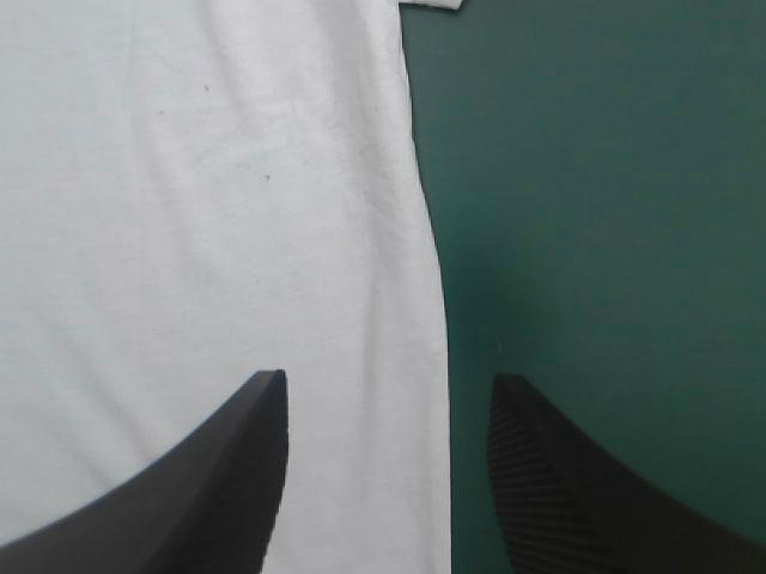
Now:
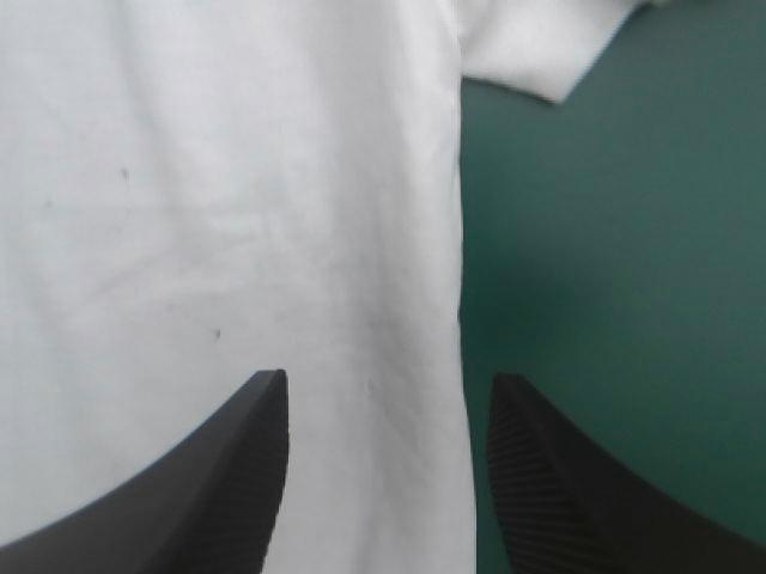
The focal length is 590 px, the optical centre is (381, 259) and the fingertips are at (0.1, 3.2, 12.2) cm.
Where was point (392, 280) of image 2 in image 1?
[370, 117]
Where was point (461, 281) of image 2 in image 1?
[411, 114]
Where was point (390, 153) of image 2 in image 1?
[361, 43]
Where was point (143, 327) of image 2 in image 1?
[222, 180]
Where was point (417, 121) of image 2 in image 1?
[374, 20]
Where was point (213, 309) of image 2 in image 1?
[264, 162]
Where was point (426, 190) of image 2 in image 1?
[383, 59]
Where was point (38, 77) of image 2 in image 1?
[154, 39]
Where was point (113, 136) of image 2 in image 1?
[198, 68]
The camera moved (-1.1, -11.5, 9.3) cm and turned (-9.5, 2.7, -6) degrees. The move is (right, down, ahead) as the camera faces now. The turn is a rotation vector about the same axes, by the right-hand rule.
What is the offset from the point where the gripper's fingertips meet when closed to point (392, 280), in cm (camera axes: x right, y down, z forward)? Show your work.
Same point in image 1: (370, 117)
Lens distortion: small
With the camera's turn undone = (370, 117) rotated by (9.5, -2.7, 6) degrees = (362, 6)
Disparity in y = 6 - 280 = -274 px
Pixels from centre = 6 - 259 = -253 px
Depth = (focal length * move down - pixels from centre * move ahead) / disparity = (590 * (-11.5) - (-253) * 9.3) / (-274) = (-6785 - (-2352.9)) / (-274) = -4432.1 / (-274) = 16.2 cm
Right of the camera = (x - centre x) * depth / focal length = (392 - 381) * 16.2 / 590 = 0.3 cm
Down from the camera = (y - centre y) * depth / focal length = (280 - 259) * 16.2 / 590 = 0.6 cm
Offset = (right, down, depth) - fingertips = (0.3, 0.6, 16.2) - (0.1, 3.2, 12.2) = (0.2, -2.6, 4.0) cm
Between the fingers? no
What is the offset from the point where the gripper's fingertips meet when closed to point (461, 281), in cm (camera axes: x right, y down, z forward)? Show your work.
Same point in image 1: (411, 114)
Lens distortion: small
With the camera's turn undone = (411, 114) rotated by (9.5, -2.7, 6) degrees = (405, 8)
Disparity in y = 8 - 281 = -273 px
Pixels from centre = 8 - 259 = -251 px
Depth = (focal length * move down - pixels from centre * move ahead) / disparity = (590 * (-11.5) - (-251) * 9.3) / (-273) = (-6785 - (-2334.3)) / (-273) = -4450.7 / (-273) = 16.3 cm
Right of the camera = (x - centre x) * depth / focal length = (461 - 381) * 16.3 / 590 = 2.2 cm
Down from the camera = (y - centre y) * depth / focal length = (281 - 259) * 16.3 / 590 = 0.6 cm
Offset = (right, down, depth) - fingertips = (2.2, 0.6, 16.3) - (0.1, 3.2, 12.2) = (2.1, -2.6, 4.1) cm
Between the fingers? no
